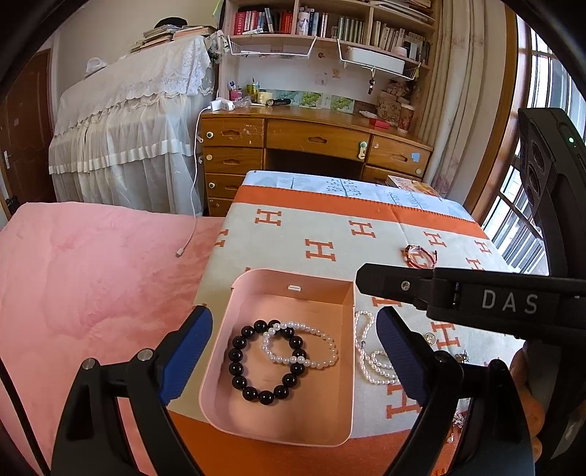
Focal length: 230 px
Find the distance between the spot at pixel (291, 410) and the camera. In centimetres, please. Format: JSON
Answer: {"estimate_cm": 17.9}
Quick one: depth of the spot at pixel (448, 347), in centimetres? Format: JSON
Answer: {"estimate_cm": 23.1}
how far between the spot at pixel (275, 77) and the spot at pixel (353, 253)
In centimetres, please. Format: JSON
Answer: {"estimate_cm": 140.5}
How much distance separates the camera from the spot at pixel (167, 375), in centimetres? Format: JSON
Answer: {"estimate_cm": 6.4}
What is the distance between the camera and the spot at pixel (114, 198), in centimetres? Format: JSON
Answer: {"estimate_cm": 108.5}
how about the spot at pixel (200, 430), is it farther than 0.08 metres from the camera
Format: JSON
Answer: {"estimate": true}
